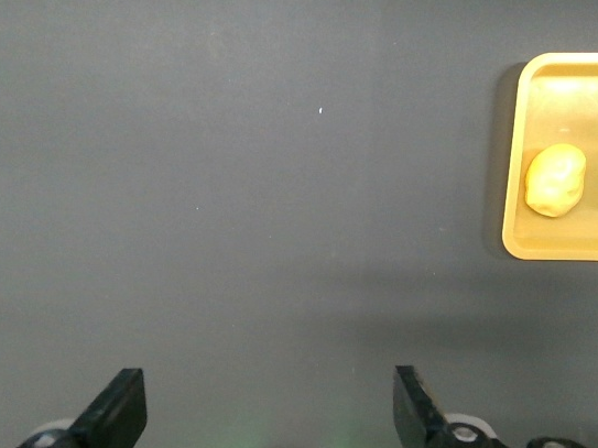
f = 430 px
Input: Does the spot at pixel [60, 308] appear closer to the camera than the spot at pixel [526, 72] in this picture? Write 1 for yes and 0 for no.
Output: 0
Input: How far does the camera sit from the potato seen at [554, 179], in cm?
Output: About 53.3cm
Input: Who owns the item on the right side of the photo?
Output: Can't tell from the photo
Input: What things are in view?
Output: A yellow tray, a lumpy yellow object, a grey surface and black gripper fingers
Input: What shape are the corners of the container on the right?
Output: Rounded
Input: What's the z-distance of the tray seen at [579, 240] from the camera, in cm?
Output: About 58.7cm
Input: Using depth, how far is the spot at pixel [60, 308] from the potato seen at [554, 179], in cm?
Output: About 71.6cm
